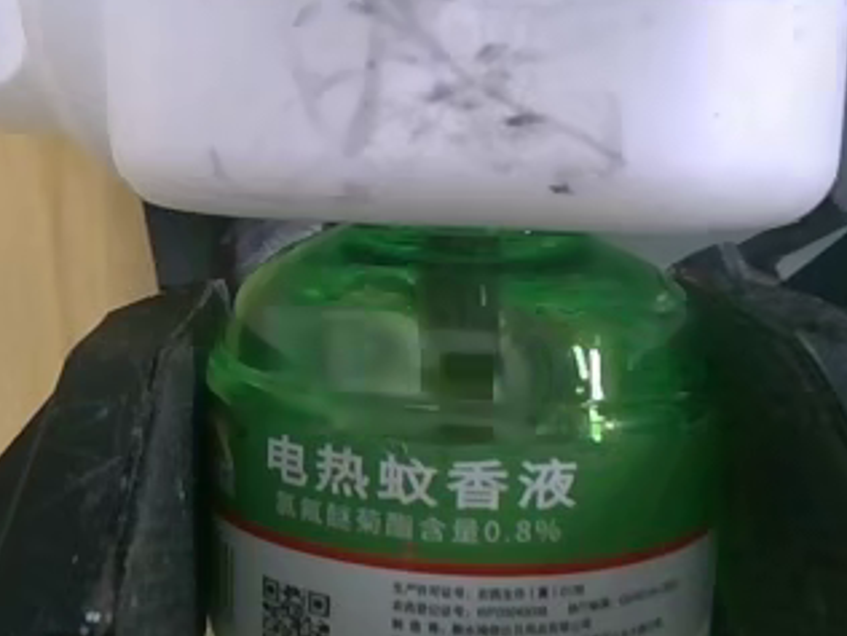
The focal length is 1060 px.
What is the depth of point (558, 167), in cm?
6.6
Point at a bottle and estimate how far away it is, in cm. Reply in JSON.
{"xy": [462, 436], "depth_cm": 7.0}
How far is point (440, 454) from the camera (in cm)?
6.9
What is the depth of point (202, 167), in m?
0.072
